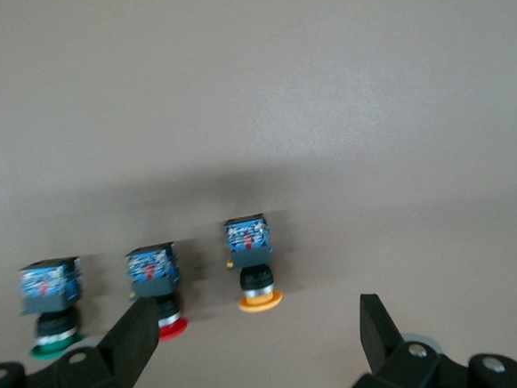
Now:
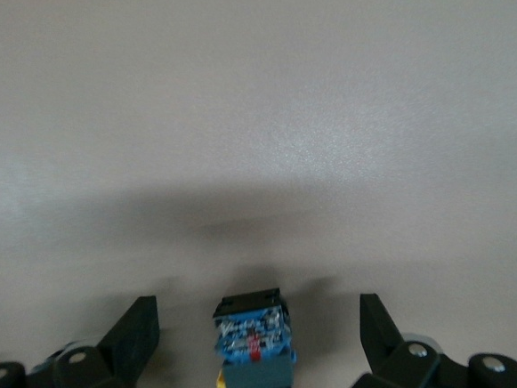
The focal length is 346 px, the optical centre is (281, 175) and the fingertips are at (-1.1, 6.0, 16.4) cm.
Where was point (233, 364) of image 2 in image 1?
[236, 251]
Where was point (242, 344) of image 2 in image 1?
[241, 240]
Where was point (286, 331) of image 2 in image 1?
[265, 233]
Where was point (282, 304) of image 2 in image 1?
[263, 219]
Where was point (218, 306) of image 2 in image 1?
[226, 221]
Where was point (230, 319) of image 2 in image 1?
[234, 227]
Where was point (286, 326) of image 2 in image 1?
[265, 230]
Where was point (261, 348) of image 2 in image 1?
[251, 242]
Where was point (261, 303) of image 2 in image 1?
[250, 218]
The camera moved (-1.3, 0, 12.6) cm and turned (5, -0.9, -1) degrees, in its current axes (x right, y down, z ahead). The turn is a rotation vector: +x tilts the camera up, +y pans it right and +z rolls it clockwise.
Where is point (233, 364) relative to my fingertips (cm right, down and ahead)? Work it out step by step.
Same point in image 1: (236, 251)
Lens distortion: small
Without the rotation = (236, 251) rotated by (-5, 0.9, 1) degrees = (239, 282)
Disparity in y = 282 - 364 = -82 px
Pixels from centre = 282 - 175 = 107 px
Depth = (focal length * move down - pixels from centre * move ahead) / disparity = (346 * 0 - 107 * 12.6) / (-82) = (0 - 1348.2) / (-82) = -1348.2 / (-82) = 16.4 cm
Right of the camera = (x - centre x) * depth / focal length = (233 - 281) * 16.4 / 346 = -2.3 cm
Down from the camera = (y - centre y) * depth / focal length = (364 - 175) * 16.4 / 346 = 9.0 cm
From the fingertips = (right, down, depth) - fingertips = (-2.3, 9.0, 16.4) - (-1.1, 6.0, 16.4) = (-1.2, 3.0, 0.0) cm
Would the fingertips close on that exact spot? no
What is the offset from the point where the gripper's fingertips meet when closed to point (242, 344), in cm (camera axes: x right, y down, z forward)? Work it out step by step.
Same point in image 1: (241, 240)
Lens distortion: small
Without the rotation = (241, 240) rotated by (-5, 0.9, 1) degrees = (244, 271)
Disparity in y = 271 - 344 = -73 px
Pixels from centre = 271 - 175 = 96 px
Depth = (focal length * move down - pixels from centre * move ahead) / disparity = (346 * 0 - 96 * 12.6) / (-73) = (0 - 1209.6) / (-73) = -1209.6 / (-73) = 16.6 cm
Right of the camera = (x - centre x) * depth / focal length = (242 - 281) * 16.6 / 346 = -1.9 cm
Down from the camera = (y - centre y) * depth / focal length = (344 - 175) * 16.6 / 346 = 8.1 cm
From the fingertips = (right, down, depth) - fingertips = (-1.9, 8.1, 16.6) - (-1.1, 6.0, 16.4) = (-0.8, 2.1, 0.2) cm
Would the fingertips close on that exact spot? no
